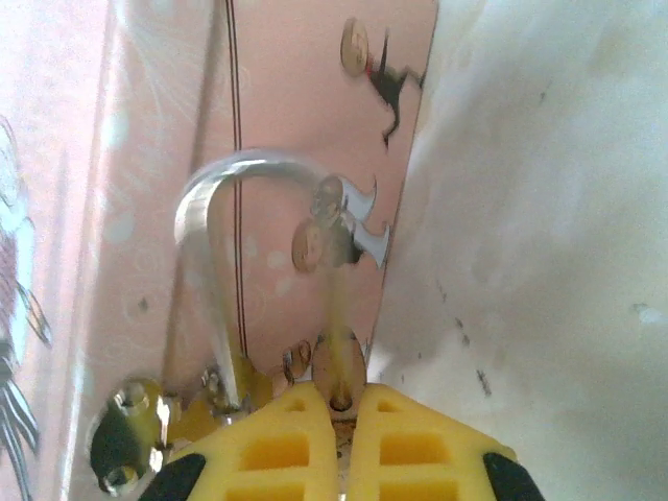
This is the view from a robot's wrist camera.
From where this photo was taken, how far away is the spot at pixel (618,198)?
88 millimetres

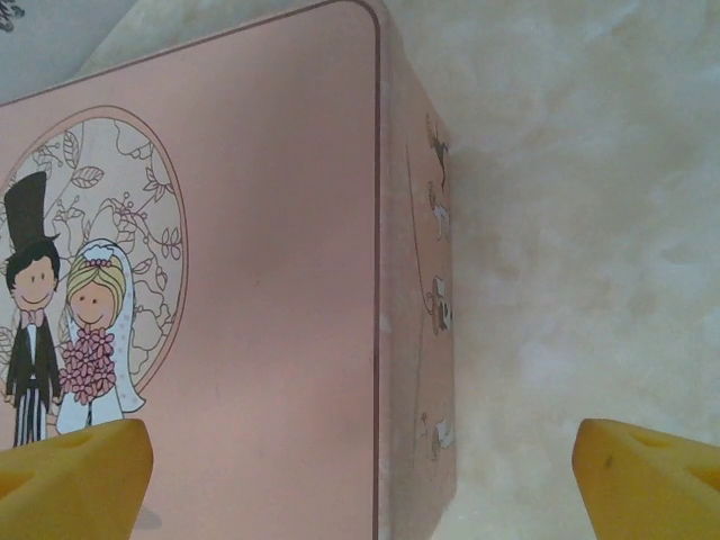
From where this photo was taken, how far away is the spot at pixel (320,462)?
117 millimetres

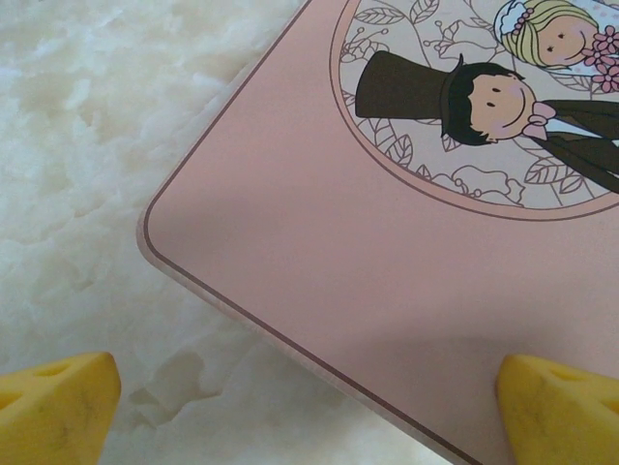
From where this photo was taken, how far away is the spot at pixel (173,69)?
253 millimetres

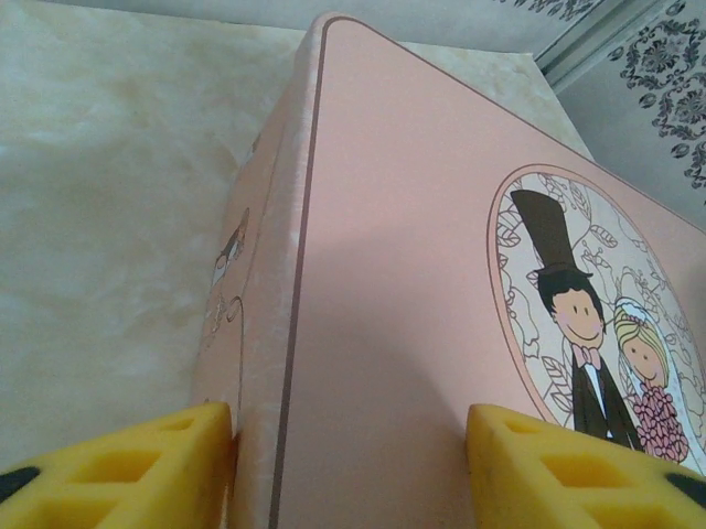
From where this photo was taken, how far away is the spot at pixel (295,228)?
92 millimetres

